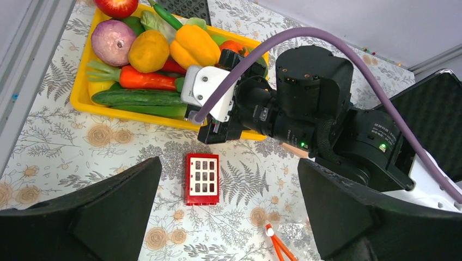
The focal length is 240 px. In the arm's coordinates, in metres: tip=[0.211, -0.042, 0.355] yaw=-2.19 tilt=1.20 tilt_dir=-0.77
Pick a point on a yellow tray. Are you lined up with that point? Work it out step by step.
Yellow tray: at (82, 103)
Where the gripper would land if it went straight down: (165, 190)
Error right in the picture ~ -0.155 m
Error up in the picture ~ 0.135 m
Picture right, in the arm's axes = (cos(yaw), sin(yaw)) = (cos(-2.19), sin(-2.19)) = (-0.580, -0.814)
Picture up, in the arm's axes = (-sin(yaw), cos(yaw)) = (0.814, -0.580)
Move = error right * picture right + error up * picture up = -0.155 * (-0.580, -0.814) + 0.135 * (0.814, -0.580) = (0.200, 0.048) m
Target = tip + move = (0.211, -0.042) + (0.200, 0.048) = (0.411, 0.006) m
Length of the move = sqrt(0.200**2 + 0.048**2) = 0.206 m
Lined up (within 0.02 m)? 0.206 >= 0.02, so no
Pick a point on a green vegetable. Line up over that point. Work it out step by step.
Green vegetable: at (126, 96)
Where the gripper would land if it went straight down: (165, 190)
Error right in the picture ~ -0.087 m
Error up in the picture ~ 0.147 m
Picture right, in the arm's axes = (cos(yaw), sin(yaw)) = (cos(-2.19), sin(-2.19)) = (-0.580, -0.814)
Picture up, in the arm's axes = (-sin(yaw), cos(yaw)) = (0.814, -0.580)
Move = error right * picture right + error up * picture up = -0.087 * (-0.580, -0.814) + 0.147 * (0.814, -0.580) = (0.170, -0.014) m
Target = tip + move = (0.211, -0.042) + (0.170, -0.014) = (0.381, -0.056) m
Length of the move = sqrt(0.170**2 + (-0.014)**2) = 0.171 m
Lined up to begin with (within 0.02 m)? 0.171 >= 0.02, so no
